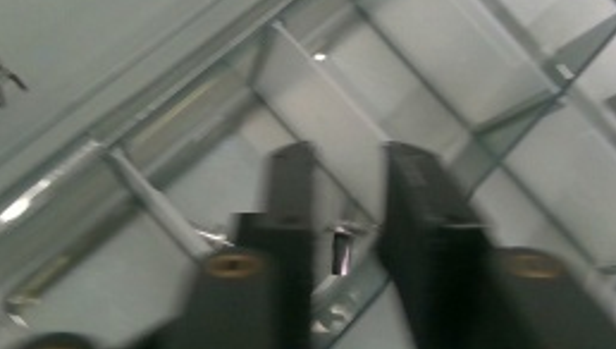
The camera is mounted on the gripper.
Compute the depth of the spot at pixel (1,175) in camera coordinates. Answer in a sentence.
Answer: The camera is 125 mm from the spot at pixel (1,175).
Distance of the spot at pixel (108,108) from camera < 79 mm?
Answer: No.
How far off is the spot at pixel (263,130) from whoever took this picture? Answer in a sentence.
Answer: It's about 163 mm away.
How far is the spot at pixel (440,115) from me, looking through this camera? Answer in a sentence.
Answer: That's 179 mm.
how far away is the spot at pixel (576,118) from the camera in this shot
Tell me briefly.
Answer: About 143 mm.
